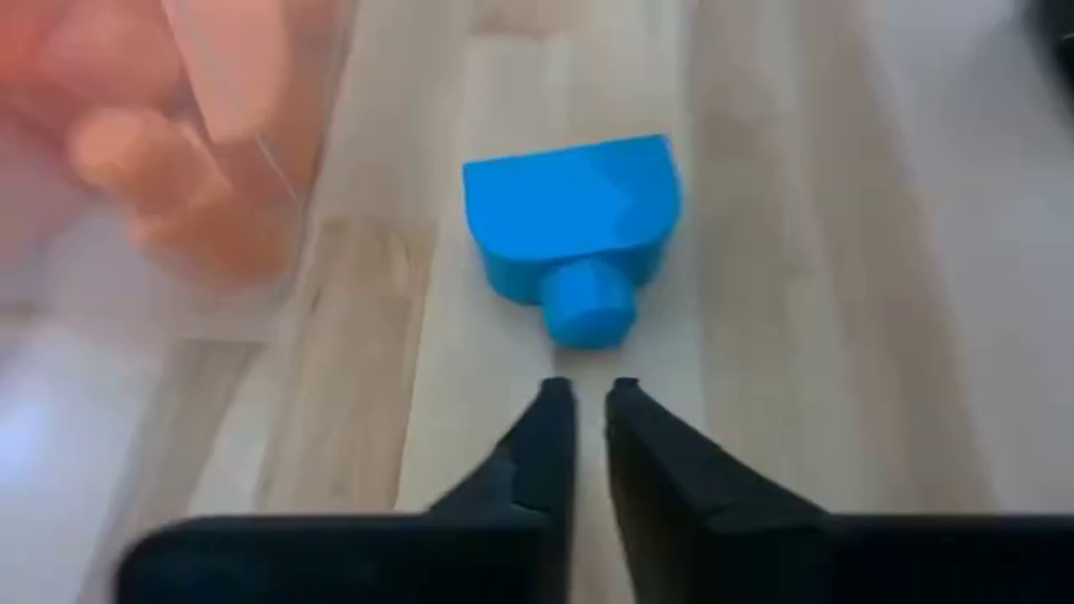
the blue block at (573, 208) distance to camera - 6.2 in
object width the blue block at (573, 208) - 2.1 in
